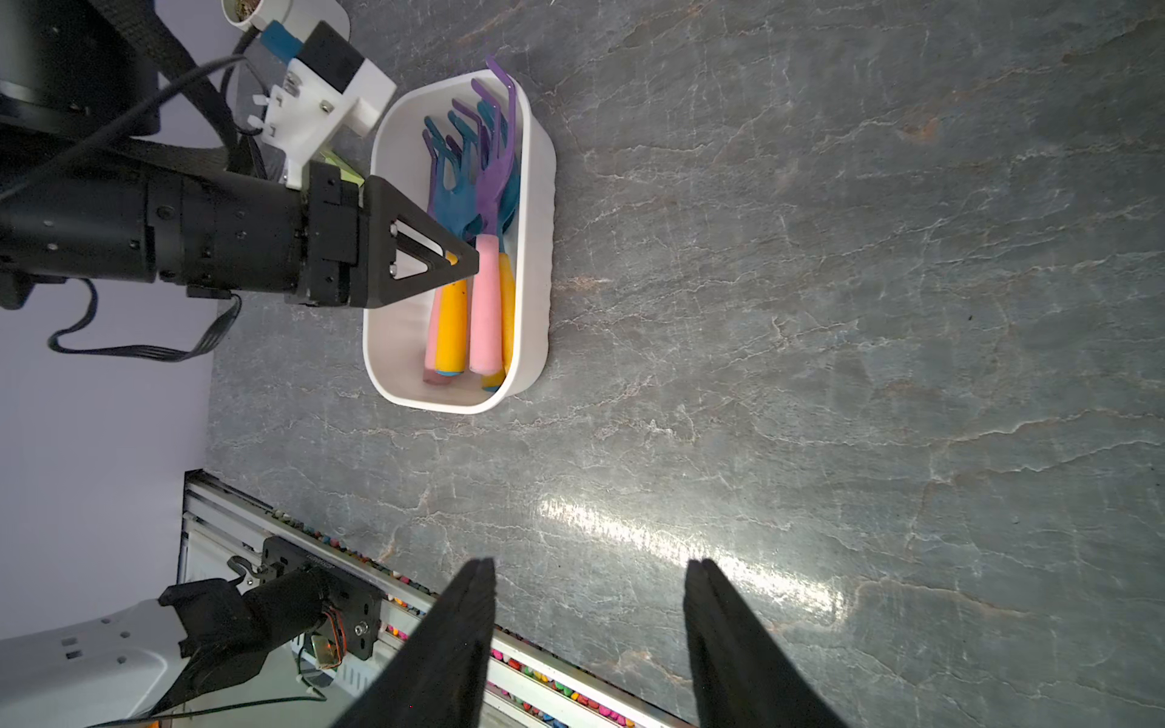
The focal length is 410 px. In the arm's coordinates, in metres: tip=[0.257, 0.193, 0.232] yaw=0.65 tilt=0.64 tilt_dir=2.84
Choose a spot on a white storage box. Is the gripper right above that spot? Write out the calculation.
White storage box: pixel (394, 324)
Going straight down, the gripper lands at: (708, 444)
Offset right in the picture ≈ -0.271 m
Offset up in the picture ≈ 0.088 m
Picture right, in the arm's axes = (cos(yaw), sin(yaw)) = (cos(0.65), sin(0.65)) = (0.796, 0.605)
Picture up, in the arm's axes = (-sin(yaw), cos(yaw)) = (-0.605, 0.796)
Move = offset right × picture right + offset up × picture up = -0.271 × (0.796, 0.605) + 0.088 × (-0.605, 0.796) = (-0.269, -0.094) m
Target = tip + move = (0.257, 0.193) + (-0.269, -0.094) = (-0.012, 0.099) m
Distance to move = √((-0.269)² + (-0.094)²) = 0.285 m
Lined up (within 0.02 m)? 0.285 ≥ 0.02, so no
